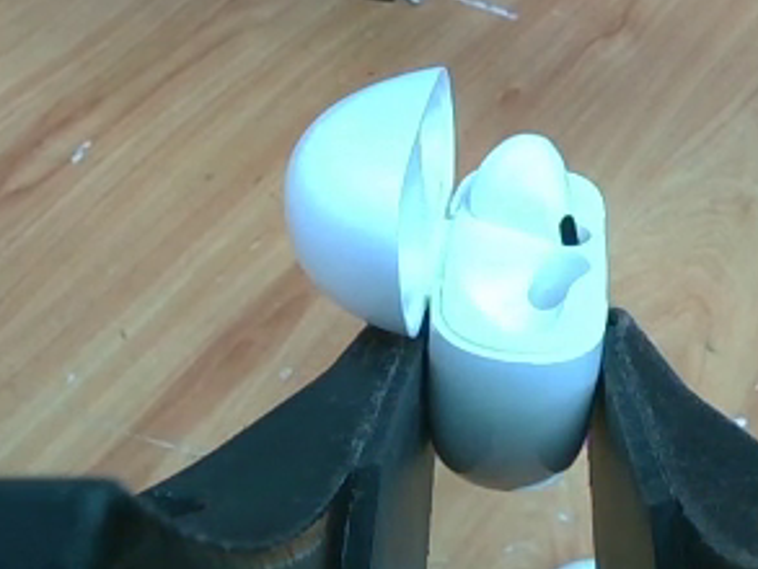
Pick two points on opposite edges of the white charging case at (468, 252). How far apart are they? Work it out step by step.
Actual span ≈ 4.7 cm
Opposite edges: (353, 94), (587, 416)
Apparent span = √((587 - 353)² + (416 - 94)²) = 398 px
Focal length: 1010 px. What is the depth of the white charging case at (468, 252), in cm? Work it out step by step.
Depth = focal length × actual span / apparent span = 1010 × 4.7 / 398 = 11.9 cm
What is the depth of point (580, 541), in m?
0.263
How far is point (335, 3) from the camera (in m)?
0.378
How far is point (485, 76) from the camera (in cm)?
36.6
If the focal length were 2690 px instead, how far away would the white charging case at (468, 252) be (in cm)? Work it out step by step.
Depth = focal length × actual span / apparent span = 2690 × 4.7 / 398 = 31.8 cm
